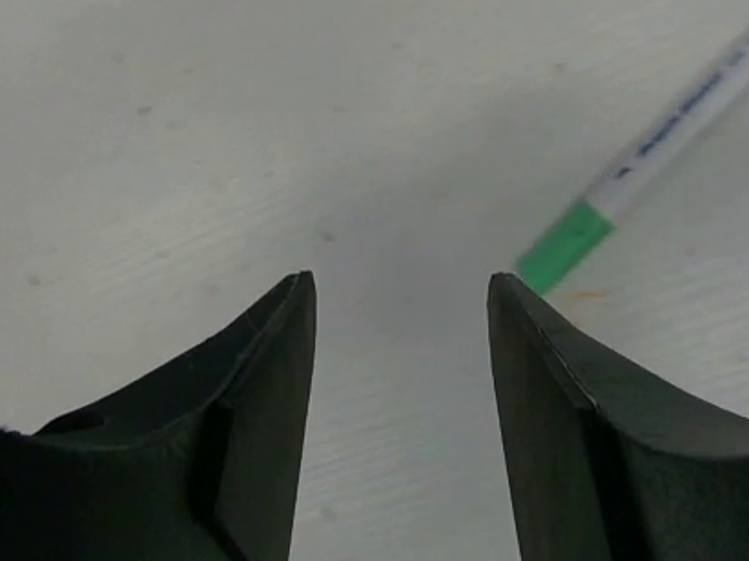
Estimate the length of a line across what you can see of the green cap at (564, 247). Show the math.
True size ≈ 1.4 cm
Edges: (547, 230), (579, 263)
Size in pixels = √((579 − 547)² + (263 − 230)²) = 46 px
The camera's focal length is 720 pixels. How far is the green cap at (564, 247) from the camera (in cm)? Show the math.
Depth = focal length × true size / size in pixels = 720 × 1.4 / 46 = 21.9 cm
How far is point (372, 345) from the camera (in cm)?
23.8
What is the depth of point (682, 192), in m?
0.220
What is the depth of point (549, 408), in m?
0.091
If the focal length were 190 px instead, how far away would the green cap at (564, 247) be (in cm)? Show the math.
Depth = focal length × true size / size in pixels = 190 × 1.4 / 46 = 5.8 cm
